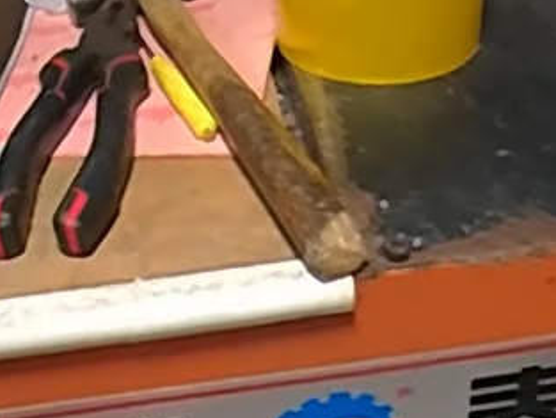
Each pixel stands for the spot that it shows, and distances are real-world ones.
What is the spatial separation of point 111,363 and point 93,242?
4.9 cm

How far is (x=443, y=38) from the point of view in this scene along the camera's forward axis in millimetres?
503

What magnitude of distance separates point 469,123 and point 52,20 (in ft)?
0.826

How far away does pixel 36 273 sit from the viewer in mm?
401

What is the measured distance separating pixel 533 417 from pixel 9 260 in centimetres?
23.4

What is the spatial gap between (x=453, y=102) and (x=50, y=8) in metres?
0.244

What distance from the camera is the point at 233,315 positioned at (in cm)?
38.2

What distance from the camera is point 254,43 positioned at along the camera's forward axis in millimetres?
535

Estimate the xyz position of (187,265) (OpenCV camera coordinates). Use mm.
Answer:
(-35, 22, 397)

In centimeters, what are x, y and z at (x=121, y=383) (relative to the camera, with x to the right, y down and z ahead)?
(-6.1, 6.8, 39.7)

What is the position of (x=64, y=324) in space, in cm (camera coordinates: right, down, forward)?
(-7.8, 4.3, 37.7)

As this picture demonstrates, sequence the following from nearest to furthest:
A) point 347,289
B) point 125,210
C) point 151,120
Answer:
1. point 347,289
2. point 125,210
3. point 151,120

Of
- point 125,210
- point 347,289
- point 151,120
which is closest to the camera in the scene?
point 347,289

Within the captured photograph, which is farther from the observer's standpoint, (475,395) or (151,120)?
(151,120)

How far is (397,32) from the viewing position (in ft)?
1.623

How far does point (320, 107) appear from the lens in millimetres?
481

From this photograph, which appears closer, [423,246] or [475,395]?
[423,246]

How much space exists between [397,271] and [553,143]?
11.1 cm

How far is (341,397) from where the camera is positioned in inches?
16.57

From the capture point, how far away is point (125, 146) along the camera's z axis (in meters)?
0.441

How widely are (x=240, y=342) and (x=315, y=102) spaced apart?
14.1 centimetres

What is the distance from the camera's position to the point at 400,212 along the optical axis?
410mm
